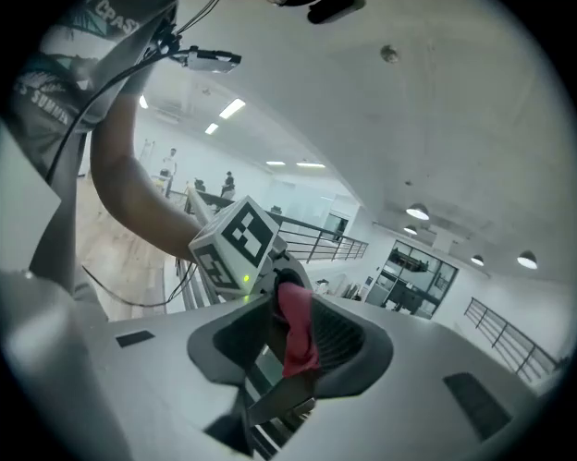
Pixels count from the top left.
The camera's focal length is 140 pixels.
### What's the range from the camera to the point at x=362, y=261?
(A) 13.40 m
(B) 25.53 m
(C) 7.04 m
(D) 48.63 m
C

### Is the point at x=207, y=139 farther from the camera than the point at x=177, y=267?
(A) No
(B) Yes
B

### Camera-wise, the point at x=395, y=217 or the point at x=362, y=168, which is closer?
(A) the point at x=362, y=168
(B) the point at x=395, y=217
A

